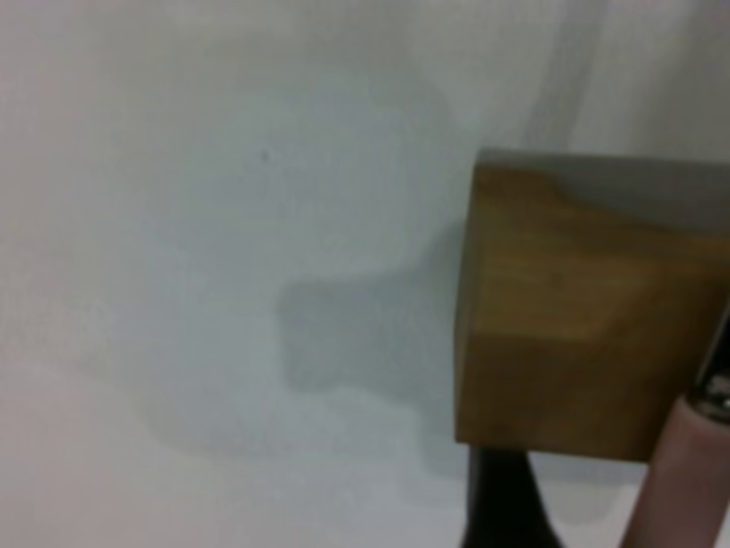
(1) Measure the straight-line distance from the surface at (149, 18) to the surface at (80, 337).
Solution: About 0.068 metres apart.
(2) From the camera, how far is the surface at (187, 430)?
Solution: It's 0.154 metres away.
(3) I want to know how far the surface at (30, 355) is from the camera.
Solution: It's 0.149 metres away.
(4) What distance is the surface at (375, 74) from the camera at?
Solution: I'd estimate 0.110 metres.
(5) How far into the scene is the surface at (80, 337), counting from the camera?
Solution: Around 0.144 metres.
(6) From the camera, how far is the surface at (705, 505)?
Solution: It's 0.086 metres away.
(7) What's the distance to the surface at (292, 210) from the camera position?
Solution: Depth: 0.124 metres.
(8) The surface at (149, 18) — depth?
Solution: The depth is 0.110 metres.
